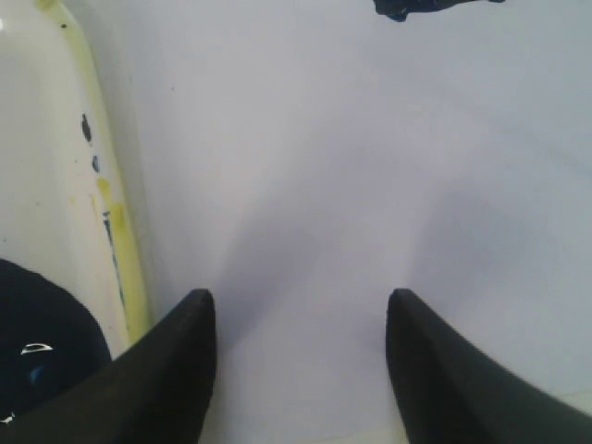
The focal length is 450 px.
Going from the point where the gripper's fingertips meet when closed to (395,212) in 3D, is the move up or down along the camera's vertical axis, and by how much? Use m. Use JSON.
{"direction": "up", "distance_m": 0.029}

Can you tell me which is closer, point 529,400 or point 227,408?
point 529,400

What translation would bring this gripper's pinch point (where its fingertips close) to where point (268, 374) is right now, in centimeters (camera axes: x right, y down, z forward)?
(-0.9, 1.7, 0.9)

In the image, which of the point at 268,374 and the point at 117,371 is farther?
the point at 268,374

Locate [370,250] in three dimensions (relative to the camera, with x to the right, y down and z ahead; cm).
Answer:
(2.2, 1.4, 13.5)

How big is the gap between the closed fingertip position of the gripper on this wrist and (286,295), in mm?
14

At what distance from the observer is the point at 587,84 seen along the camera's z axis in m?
0.143

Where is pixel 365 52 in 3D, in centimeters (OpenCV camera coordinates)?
(2.3, -4.8, 14.6)

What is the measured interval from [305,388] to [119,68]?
0.112 m

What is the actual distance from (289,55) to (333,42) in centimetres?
1.5

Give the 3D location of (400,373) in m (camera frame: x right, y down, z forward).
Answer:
(0.024, 0.040, 0.106)

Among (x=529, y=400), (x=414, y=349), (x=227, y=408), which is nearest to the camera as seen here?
(x=529, y=400)

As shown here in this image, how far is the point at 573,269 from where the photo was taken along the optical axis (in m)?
0.133

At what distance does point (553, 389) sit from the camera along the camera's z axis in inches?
5.02

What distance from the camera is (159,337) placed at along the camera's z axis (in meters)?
0.091

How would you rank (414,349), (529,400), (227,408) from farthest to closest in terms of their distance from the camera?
(227,408)
(414,349)
(529,400)

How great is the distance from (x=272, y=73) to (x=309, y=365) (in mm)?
89

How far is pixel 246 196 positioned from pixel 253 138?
0.061ft

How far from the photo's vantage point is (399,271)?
0.438 feet

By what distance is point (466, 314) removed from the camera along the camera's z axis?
0.431 feet

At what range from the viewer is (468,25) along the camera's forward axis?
0.482 ft

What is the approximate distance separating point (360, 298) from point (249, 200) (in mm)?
44

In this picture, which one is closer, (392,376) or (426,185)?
(392,376)

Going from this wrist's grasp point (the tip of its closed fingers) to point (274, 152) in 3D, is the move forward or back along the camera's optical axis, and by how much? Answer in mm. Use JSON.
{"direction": "forward", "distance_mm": 20}

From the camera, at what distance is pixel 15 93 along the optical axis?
5.50 inches

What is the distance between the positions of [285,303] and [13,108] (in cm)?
10.1

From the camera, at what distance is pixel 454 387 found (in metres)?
0.075
